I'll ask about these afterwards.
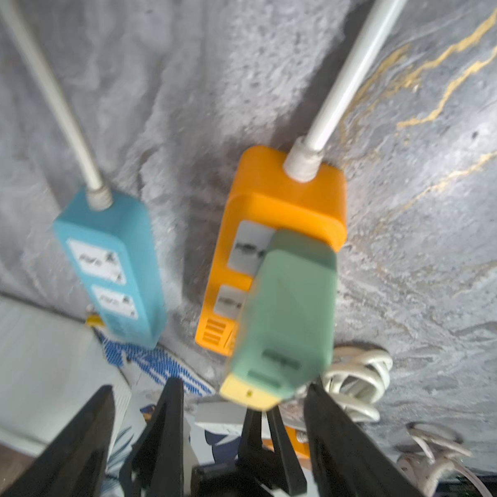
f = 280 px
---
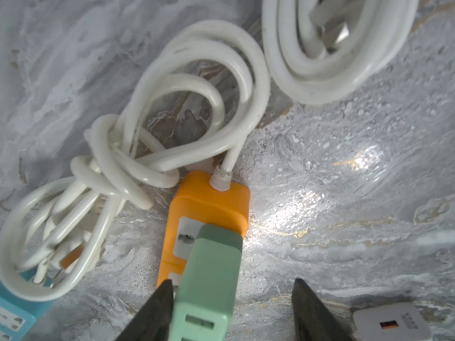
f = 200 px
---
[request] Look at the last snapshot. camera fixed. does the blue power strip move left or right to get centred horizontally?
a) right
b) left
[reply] a) right
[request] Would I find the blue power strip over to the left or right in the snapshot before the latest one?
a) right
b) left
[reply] b) left
